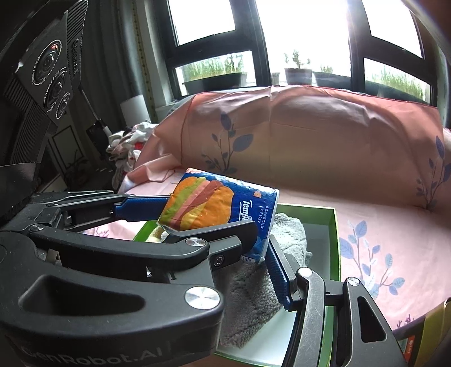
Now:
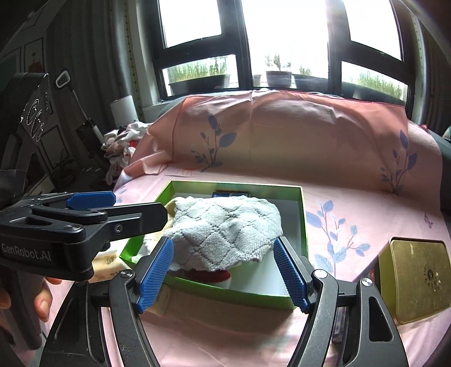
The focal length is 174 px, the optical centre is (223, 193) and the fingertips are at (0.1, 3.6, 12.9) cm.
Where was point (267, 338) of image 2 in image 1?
out of view
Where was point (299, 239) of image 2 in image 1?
[327, 274]
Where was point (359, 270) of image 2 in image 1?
[390, 313]
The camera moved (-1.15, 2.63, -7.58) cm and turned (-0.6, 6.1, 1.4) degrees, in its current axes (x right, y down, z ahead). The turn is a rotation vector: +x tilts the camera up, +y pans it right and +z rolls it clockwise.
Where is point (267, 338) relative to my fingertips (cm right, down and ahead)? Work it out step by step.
Same point in image 1: out of view, so can't triangulate
Estimated depth ≈ 17.0 cm
Right of the camera ≈ 5.9 cm
Down from the camera ≈ 19.6 cm
Offset = (right, down, depth) - fingertips = (5.9, 19.6, 17.0) - (0.1, 3.6, 12.9) = (5.8, 16.0, 4.1) cm
Between the fingers? no
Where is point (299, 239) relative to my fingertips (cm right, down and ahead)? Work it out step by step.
Same point in image 1: (327, 274)
Lens distortion: too large to triangulate
Estimated depth ≈ 25.7 cm
Right of the camera ≈ 12.3 cm
Down from the camera ≈ 7.5 cm
Offset = (right, down, depth) - fingertips = (12.3, 7.5, 25.7) - (0.1, 3.6, 12.9) = (12.2, 3.9, 12.8) cm
Between the fingers? no
